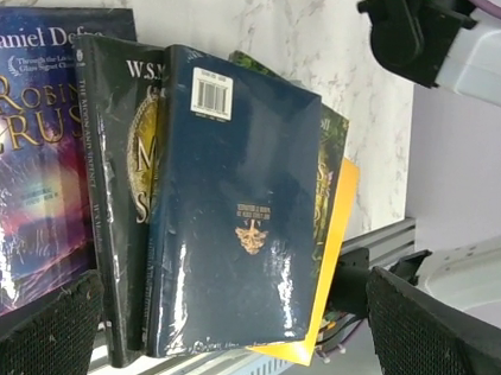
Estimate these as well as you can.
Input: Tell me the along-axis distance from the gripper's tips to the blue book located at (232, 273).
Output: 4.4 in
